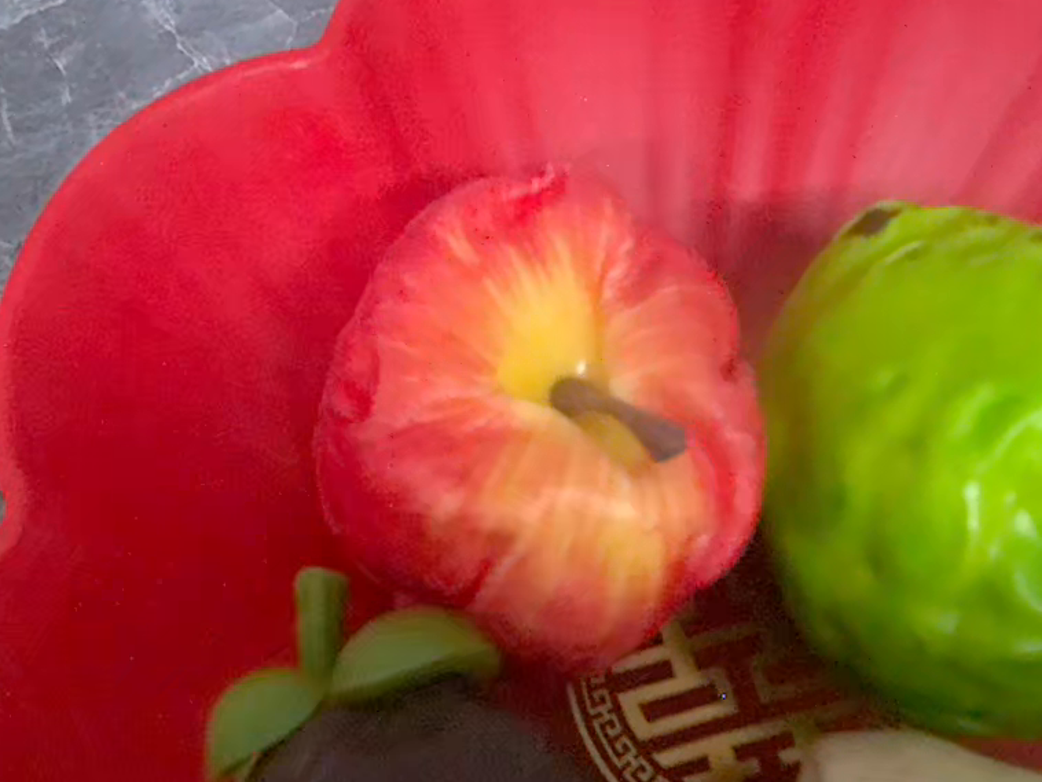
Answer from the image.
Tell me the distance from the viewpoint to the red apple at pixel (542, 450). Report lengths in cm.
11.7 cm
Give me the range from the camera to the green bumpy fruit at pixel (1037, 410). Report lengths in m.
0.114 m
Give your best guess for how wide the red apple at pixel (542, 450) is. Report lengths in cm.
6.0 cm
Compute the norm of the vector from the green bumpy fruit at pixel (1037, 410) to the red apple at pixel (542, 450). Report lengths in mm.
61 mm
